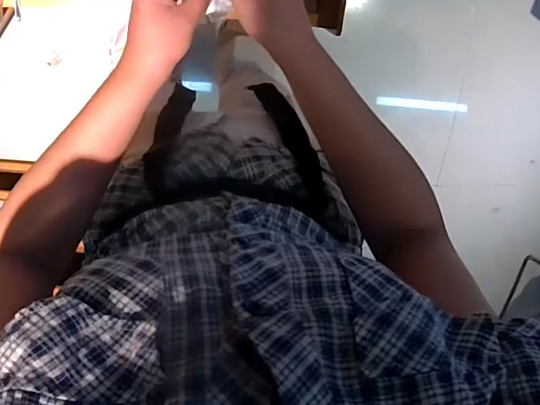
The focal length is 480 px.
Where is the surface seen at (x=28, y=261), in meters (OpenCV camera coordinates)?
(-0.207, 0.059, 0.375)

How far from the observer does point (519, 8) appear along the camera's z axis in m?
1.510

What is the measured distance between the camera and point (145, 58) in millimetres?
386

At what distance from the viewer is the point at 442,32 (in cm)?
149.5

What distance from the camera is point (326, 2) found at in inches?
27.82

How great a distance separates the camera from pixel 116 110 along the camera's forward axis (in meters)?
0.390

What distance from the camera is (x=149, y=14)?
1.241ft

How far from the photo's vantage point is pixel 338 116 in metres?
0.410

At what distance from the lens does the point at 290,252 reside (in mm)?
291

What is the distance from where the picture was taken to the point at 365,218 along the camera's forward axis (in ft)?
1.423
